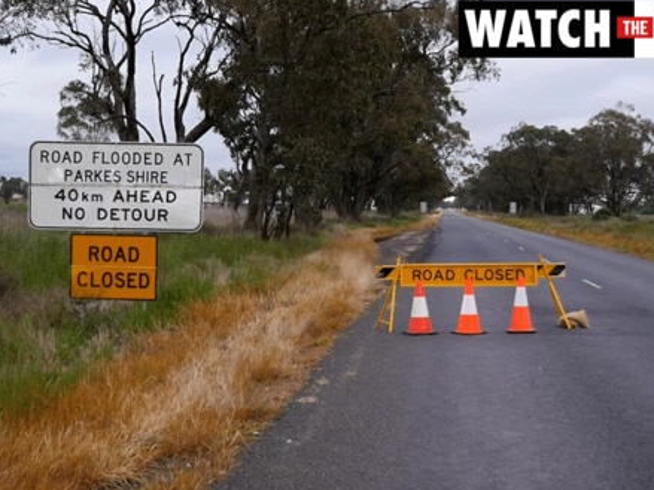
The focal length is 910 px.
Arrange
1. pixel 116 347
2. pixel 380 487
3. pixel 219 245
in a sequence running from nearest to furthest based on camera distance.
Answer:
pixel 380 487 < pixel 116 347 < pixel 219 245

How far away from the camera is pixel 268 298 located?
48.6 ft

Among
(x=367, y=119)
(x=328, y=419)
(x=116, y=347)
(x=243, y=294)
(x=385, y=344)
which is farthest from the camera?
(x=367, y=119)

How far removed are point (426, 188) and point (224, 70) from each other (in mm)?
46976

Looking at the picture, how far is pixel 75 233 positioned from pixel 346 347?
3.56 meters

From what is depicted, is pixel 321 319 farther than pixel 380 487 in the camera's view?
Yes

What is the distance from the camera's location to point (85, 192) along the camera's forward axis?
1002 centimetres

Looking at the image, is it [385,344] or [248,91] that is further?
[248,91]

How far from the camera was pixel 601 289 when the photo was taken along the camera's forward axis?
19.4 meters

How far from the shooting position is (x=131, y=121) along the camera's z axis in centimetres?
3125

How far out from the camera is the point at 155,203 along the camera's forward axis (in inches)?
396

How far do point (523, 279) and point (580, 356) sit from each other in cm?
271

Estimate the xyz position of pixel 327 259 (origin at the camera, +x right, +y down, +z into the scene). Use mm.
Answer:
(0, 386, 23701)

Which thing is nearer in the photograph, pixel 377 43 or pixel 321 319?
pixel 321 319

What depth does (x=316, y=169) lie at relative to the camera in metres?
25.4

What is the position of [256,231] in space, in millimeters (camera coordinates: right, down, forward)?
(-2284, -438, 29812)

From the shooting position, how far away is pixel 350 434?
6.97 metres

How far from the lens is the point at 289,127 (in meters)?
26.2

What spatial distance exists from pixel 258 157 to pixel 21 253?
10.9 meters

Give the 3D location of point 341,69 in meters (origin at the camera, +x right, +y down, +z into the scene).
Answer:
(0.41, -4.80, 24.98)

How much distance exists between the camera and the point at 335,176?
3614cm

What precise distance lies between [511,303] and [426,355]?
20.6 ft

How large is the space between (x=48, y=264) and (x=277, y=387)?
8463mm
